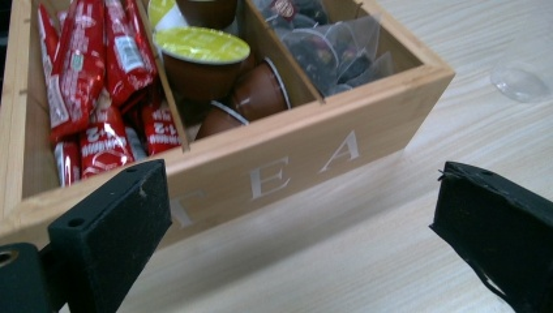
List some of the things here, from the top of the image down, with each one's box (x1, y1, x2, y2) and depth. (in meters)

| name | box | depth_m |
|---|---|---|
| wooden tea box | [0, 0, 454, 246] | 0.140 |
| red snack packet | [48, 0, 106, 142] | 0.153 |
| red snack packet | [104, 0, 155, 107] | 0.159 |
| red snack packet | [38, 3, 59, 85] | 0.183 |
| red snack packet | [80, 91, 134, 177] | 0.148 |
| red snack packet | [142, 104, 181, 155] | 0.162 |
| red snack packet | [55, 140, 81, 186] | 0.146 |

